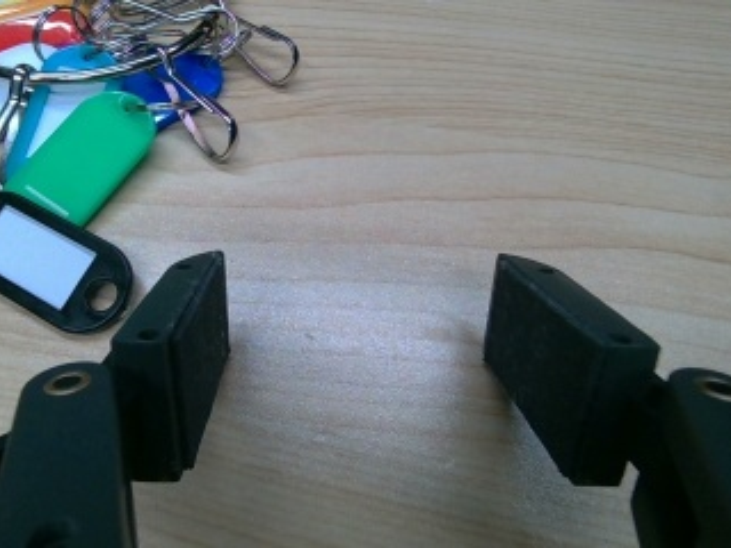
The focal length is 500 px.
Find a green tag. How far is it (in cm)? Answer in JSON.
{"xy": [74, 174], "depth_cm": 12.1}
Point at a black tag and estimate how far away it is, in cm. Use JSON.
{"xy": [37, 256], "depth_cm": 11.2}
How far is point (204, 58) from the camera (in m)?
0.143
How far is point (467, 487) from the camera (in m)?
0.095
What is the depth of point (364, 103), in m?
0.144
